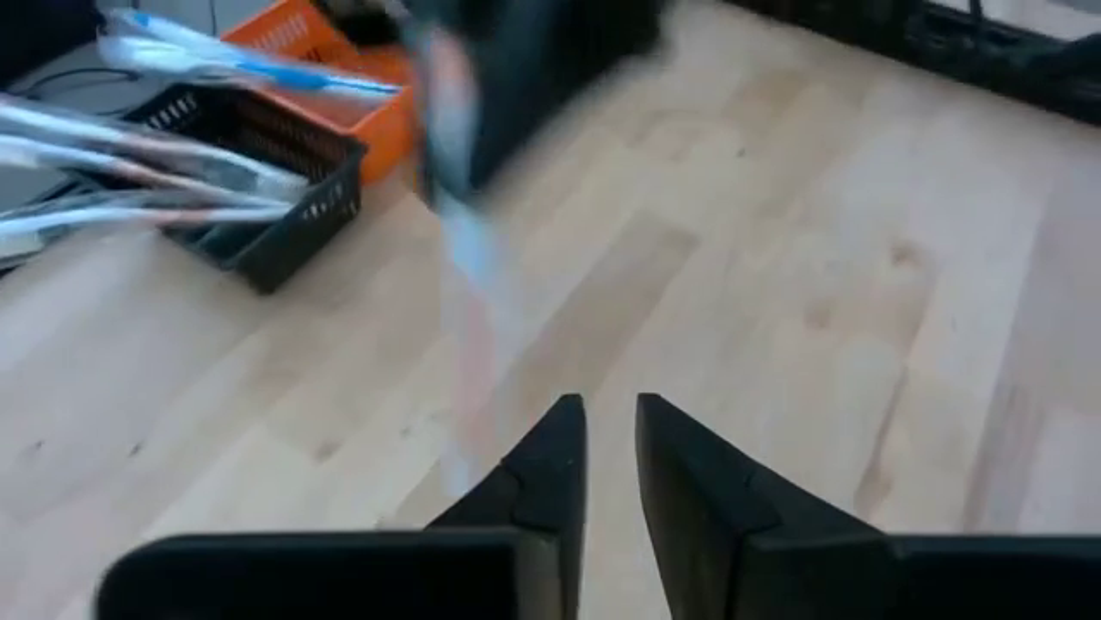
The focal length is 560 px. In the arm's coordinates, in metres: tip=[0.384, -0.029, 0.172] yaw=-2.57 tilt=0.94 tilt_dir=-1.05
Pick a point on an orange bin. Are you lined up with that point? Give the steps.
Orange bin: at (288, 31)
Where the gripper would land if lowered straight down: (552, 572)
Offset right in the picture: about -0.208 m
Offset up in the picture: about 0.372 m
Picture right, in the arm's axes = (cos(yaw), sin(yaw)) = (cos(-2.57), sin(-2.57)) = (-0.841, -0.541)
Picture up, in the arm's axes = (-sin(yaw), cos(yaw)) = (0.541, -0.841)
Move = offset right * picture right + offset up * picture up = -0.208 * (-0.841, -0.541) + 0.372 * (0.541, -0.841) = (0.376, -0.200) m
Target = tip + move = (0.384, -0.029) + (0.376, -0.200) = (0.760, -0.229) m
Distance to move = sqrt(0.376^2 + (-0.200)^2) = 0.426 m
Lined up (within 0.02 m)? 0.426 >= 0.02, so no
